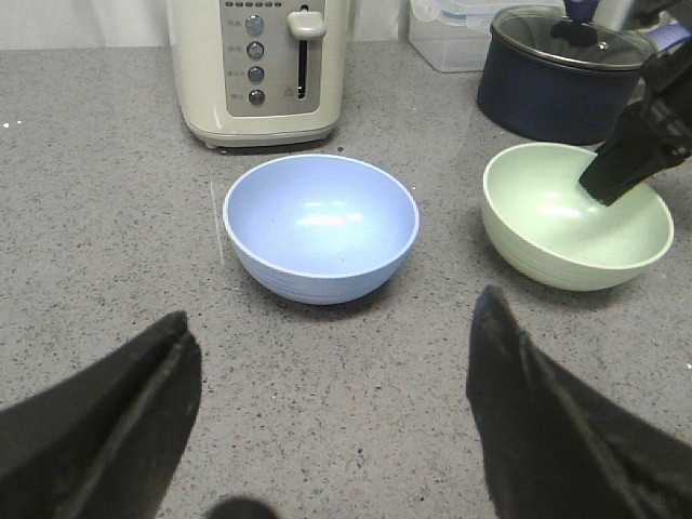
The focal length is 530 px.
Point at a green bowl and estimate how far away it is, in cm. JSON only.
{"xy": [570, 242], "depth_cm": 43.3}
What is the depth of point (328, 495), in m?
0.274
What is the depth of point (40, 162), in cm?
46.6
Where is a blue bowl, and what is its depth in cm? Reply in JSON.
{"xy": [322, 226], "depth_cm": 41.4}
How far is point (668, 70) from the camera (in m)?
0.345
